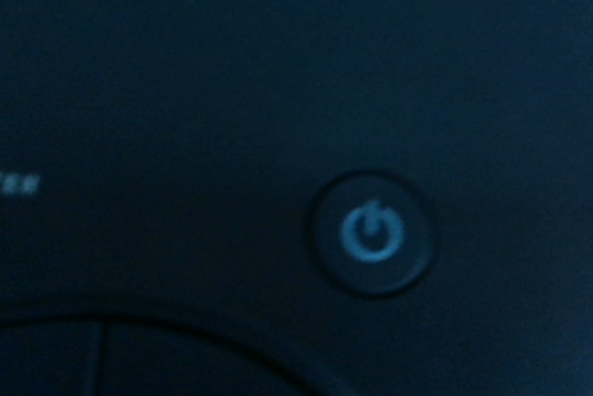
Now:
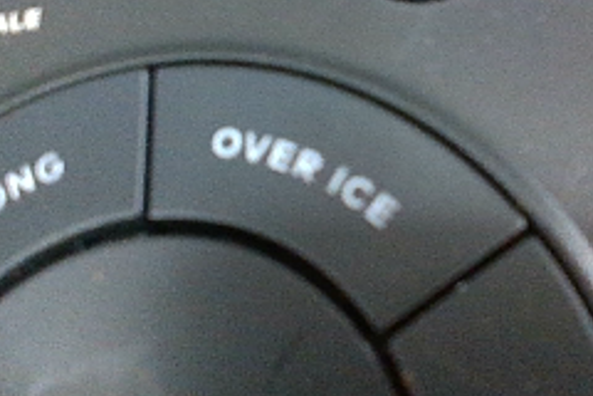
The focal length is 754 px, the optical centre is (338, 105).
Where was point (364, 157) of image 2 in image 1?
out of view
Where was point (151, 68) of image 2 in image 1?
[101, 318]
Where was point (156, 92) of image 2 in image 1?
[105, 351]
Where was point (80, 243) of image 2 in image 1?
out of view
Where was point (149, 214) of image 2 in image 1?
out of view
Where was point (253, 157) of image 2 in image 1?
out of view
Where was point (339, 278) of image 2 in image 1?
out of view
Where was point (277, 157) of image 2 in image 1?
out of view
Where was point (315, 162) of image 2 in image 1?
out of view
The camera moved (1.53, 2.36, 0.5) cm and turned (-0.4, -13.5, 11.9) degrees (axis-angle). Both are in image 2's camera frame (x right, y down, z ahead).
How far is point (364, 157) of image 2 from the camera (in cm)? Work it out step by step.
In image 1: out of view, so can't triangulate
Depth by eye ~ 5.7 cm
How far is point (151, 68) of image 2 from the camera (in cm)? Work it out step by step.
In image 1: (101, 318)
Lens distortion: small
Corrected for the turn = (101, 318) rotated by (0.4, 13.5, -11.9) degrees = (331, 329)
Disparity in y = 329 - 68 = 261 px
Pixels from centre = 329 - 105 = 224 px
Depth = (focal length * move down - pixels from centre * move ahead) / disparity = (754 * 2.36 - 224 * 0.5) / 261 = (1779.44 - 112) / 261 = 1667.44 / 261 = 6.4 cm
